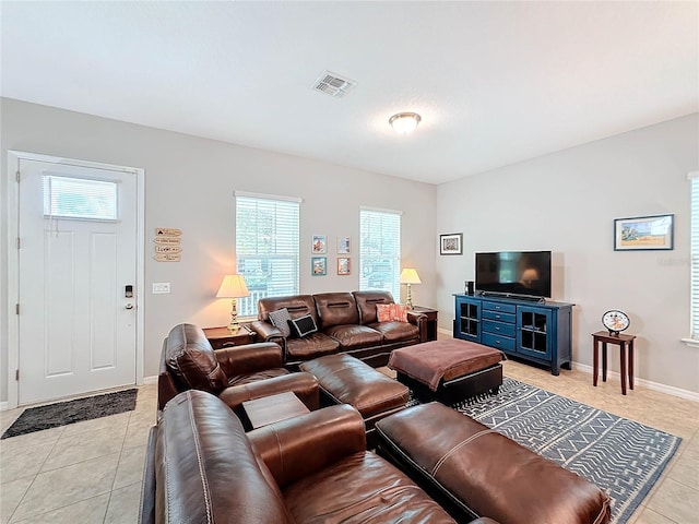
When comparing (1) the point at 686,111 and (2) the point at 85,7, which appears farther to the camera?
(1) the point at 686,111

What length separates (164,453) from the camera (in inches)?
36.0

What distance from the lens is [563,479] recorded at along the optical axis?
134 cm

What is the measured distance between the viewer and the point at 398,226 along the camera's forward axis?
5.60 meters

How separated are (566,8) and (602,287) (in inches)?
128

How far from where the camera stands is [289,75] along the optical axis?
8.25ft

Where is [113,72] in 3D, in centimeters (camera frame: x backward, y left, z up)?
(-249, 192, 154)

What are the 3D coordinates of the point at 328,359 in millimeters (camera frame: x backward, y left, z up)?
(-2834, 197, -903)

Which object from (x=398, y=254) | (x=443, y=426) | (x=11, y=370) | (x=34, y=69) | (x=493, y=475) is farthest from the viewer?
(x=398, y=254)

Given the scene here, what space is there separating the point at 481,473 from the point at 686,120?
4164mm

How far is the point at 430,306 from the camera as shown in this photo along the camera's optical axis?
6.02 m

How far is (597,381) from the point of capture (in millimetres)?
3615

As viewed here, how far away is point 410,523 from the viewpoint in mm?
1123

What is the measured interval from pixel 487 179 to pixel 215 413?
5.25 metres

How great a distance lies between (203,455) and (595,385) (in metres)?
4.22

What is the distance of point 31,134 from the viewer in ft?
9.82

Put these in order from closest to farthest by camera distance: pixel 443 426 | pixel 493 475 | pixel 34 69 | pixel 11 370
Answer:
1. pixel 493 475
2. pixel 443 426
3. pixel 34 69
4. pixel 11 370

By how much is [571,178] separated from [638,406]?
9.01 feet

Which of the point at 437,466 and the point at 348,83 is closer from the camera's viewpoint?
the point at 437,466

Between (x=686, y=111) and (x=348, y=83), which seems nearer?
(x=348, y=83)

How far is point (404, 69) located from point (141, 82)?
7.30 feet

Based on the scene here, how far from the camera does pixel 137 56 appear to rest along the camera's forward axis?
2279 mm

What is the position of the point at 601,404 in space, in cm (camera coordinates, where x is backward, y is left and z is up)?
(-304, -249, -141)
